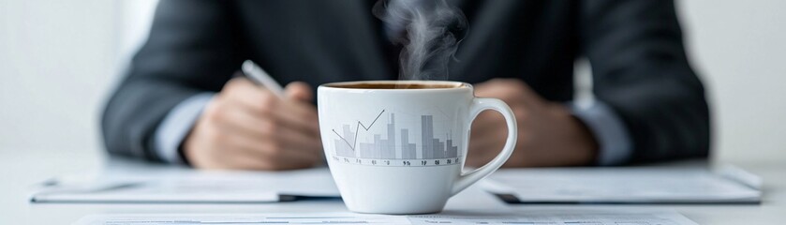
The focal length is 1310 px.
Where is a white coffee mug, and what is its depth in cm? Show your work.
Pixel: (402, 142)
Endpoints: (323, 142), (514, 141)
Span in the image = sqrt((514 - 323)**2 + (142 - 141)**2) = 191 px
Physical span ~ 11.3 cm
Distance = focal length * physical span / span in the image = 1310 * 11.3 / 191 = 77.5 cm
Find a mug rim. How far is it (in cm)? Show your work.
Pixel: (340, 83)
Endpoints: (319, 85), (471, 85)
Span in the image = 471 - 319 = 152 px
Physical span ~ 9.2 cm
Distance = focal length * physical span / span in the image = 1310 * 9.2 / 152 = 79.3 cm
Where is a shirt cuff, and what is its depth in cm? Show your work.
Pixel: (178, 127)
Endpoints: (159, 157), (202, 93)
Span in the image = sqrt((202 - 159)**2 + (157 - 93)**2) = 77 px
Physical span ~ 6.9 cm
Distance = focal length * physical span / span in the image = 1310 * 6.9 / 77 = 117.4 cm
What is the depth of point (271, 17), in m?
1.492
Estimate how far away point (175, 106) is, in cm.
119.0
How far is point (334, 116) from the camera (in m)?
0.778
